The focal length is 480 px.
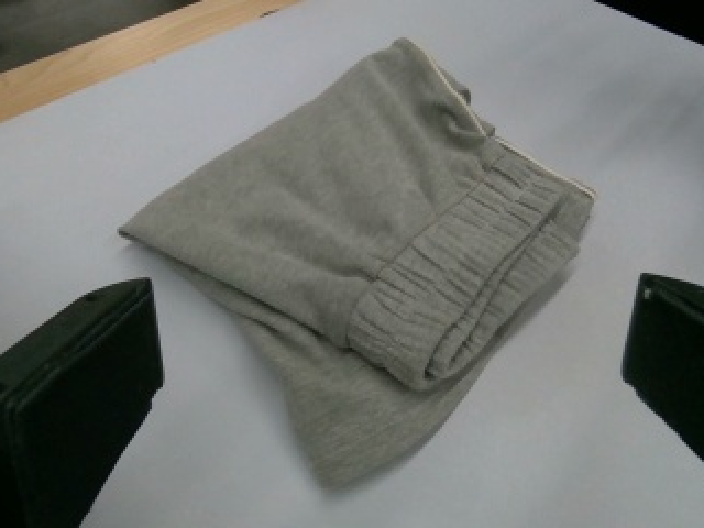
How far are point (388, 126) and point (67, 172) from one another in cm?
20.8

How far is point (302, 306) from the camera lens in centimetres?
22.6

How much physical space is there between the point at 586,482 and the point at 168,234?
0.23 meters

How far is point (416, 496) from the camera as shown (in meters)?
0.20

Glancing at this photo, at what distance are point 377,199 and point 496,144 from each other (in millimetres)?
88

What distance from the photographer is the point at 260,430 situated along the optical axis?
21.5 cm

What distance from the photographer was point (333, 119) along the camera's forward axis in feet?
1.02

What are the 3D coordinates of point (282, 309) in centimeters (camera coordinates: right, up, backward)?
(-3.3, -2.1, -22.6)

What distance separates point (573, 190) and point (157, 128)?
0.28m

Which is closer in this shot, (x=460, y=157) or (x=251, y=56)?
(x=460, y=157)

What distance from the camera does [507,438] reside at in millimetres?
221

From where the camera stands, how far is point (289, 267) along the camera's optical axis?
0.23 m

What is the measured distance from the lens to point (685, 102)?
390 mm

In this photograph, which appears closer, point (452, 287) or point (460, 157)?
point (452, 287)

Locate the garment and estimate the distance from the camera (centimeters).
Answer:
(370, 254), 24.3 centimeters

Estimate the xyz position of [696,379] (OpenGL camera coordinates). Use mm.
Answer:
(52, -17, -73)

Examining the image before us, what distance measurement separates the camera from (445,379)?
226 millimetres

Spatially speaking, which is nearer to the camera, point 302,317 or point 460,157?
point 302,317
